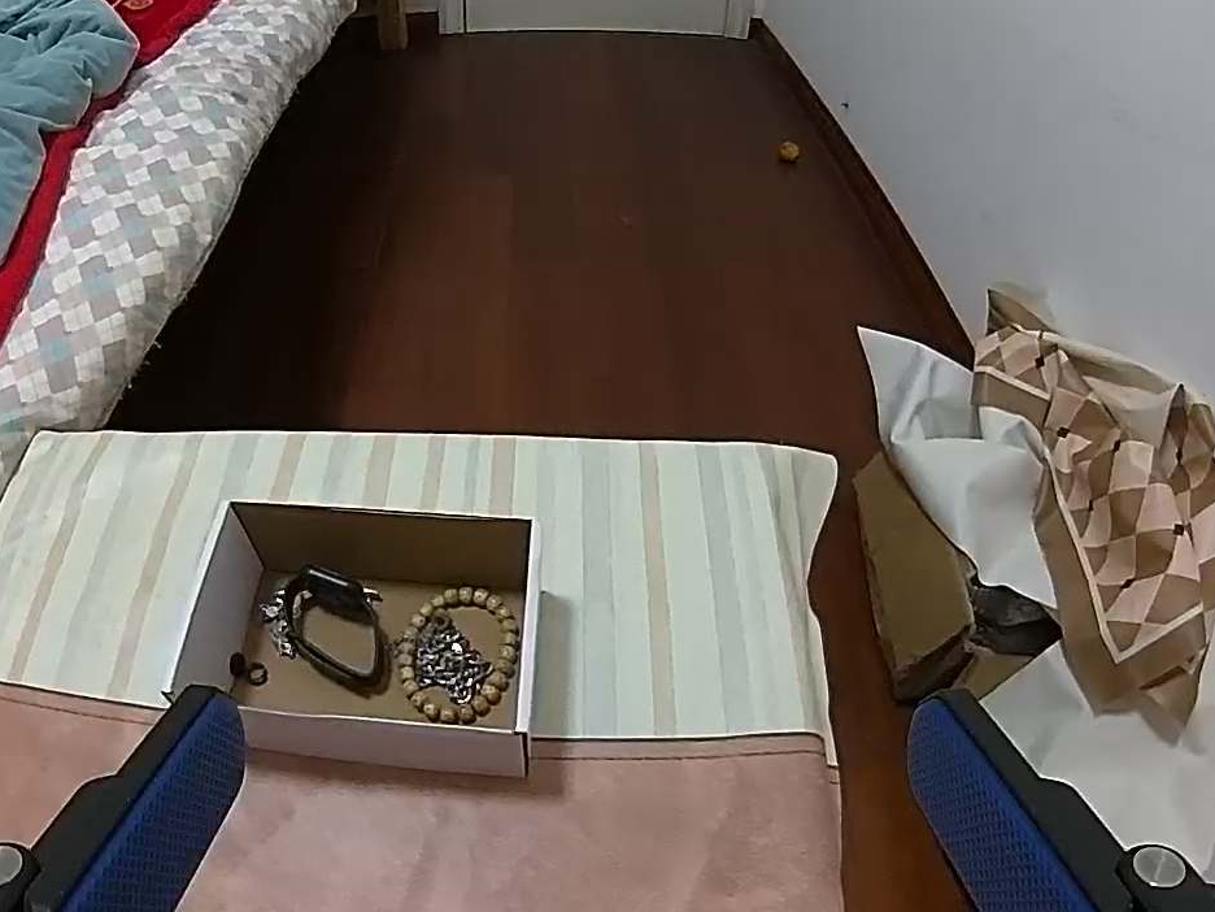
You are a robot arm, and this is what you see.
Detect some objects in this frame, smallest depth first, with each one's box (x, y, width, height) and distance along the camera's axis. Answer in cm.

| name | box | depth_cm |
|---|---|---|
| white cardboard box | [169, 501, 372, 276] | 41.9 |
| wooden bead bracelet | [397, 586, 122, 139] | 43.1 |
| silver chain | [396, 614, 97, 93] | 44.0 |
| brown cardboard box | [854, 453, 171, 250] | 81.0 |

